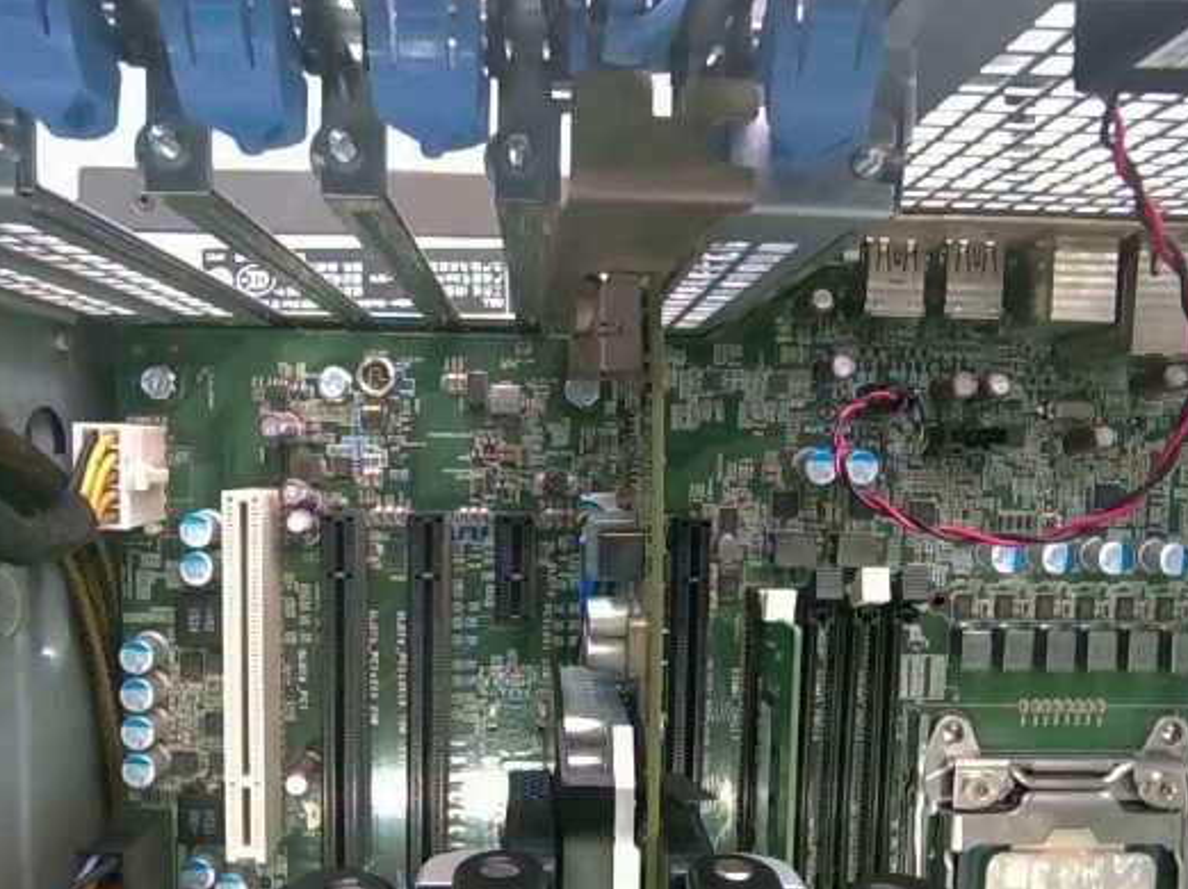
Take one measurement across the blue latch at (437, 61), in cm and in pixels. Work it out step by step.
Real span: about 1.1 cm
Opposite edges: (371, 69), (482, 57)
Span in the image = sqrt((482 - 371)^2 + (69 - 57)^2) = 112 px
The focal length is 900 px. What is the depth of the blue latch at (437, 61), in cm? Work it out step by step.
Distance = focal length * real span / span in the image = 900 * 1.1 / 112 = 8.8 cm
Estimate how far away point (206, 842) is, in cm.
21.7
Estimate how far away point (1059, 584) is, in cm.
21.9
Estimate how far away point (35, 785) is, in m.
0.19
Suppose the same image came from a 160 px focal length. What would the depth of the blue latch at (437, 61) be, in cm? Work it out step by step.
Distance = focal length * real span / span in the image = 160 * 1.1 / 112 = 1.6 cm
